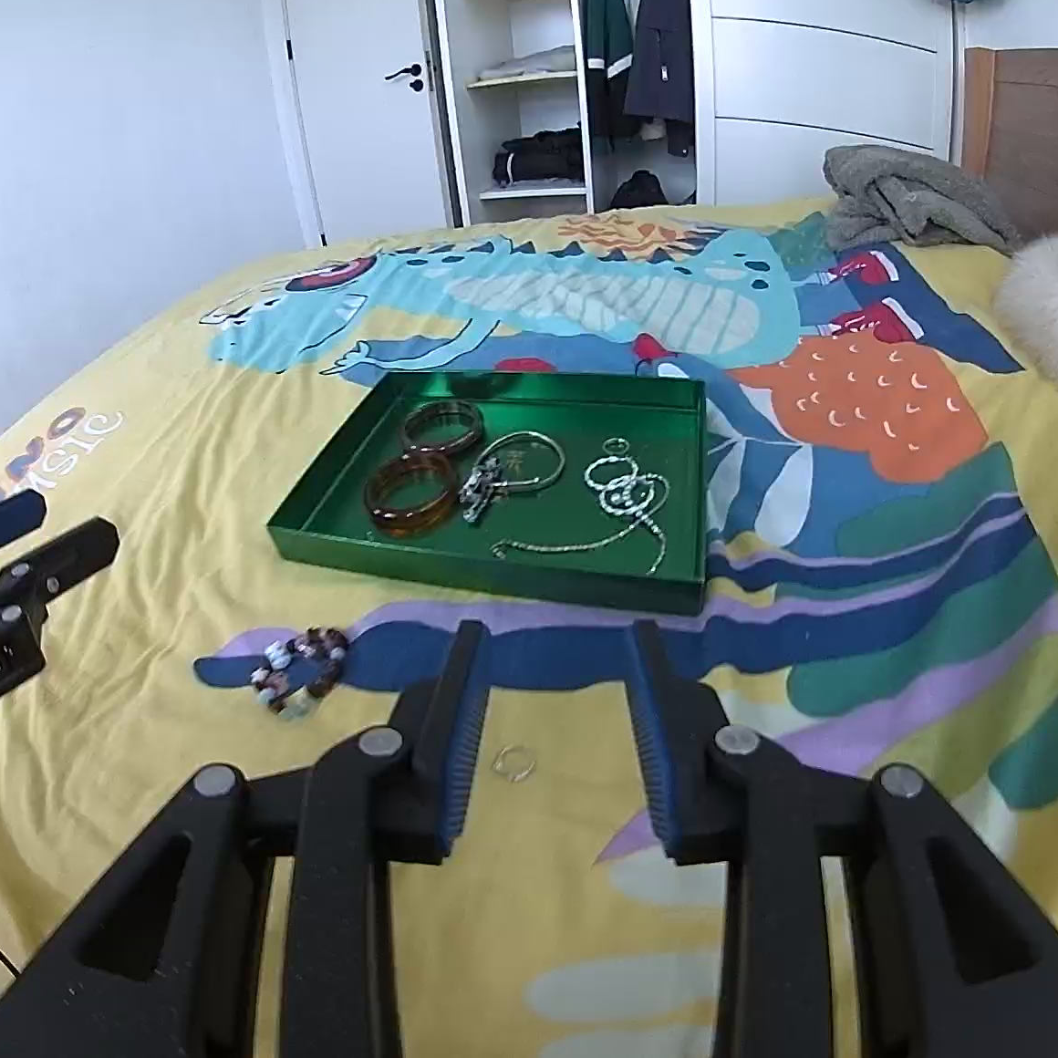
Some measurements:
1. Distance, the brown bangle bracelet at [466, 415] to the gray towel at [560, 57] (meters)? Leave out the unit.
1.518
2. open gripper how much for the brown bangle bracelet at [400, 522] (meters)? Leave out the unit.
0.073
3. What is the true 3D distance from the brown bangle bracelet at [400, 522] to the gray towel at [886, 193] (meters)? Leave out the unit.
0.765
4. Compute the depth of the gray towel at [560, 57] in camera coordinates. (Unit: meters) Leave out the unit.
1.352
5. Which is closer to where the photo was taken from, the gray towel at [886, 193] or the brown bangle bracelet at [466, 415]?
brown bangle bracelet
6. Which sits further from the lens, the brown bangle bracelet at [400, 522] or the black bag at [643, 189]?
black bag
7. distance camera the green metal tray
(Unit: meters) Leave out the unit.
0.411
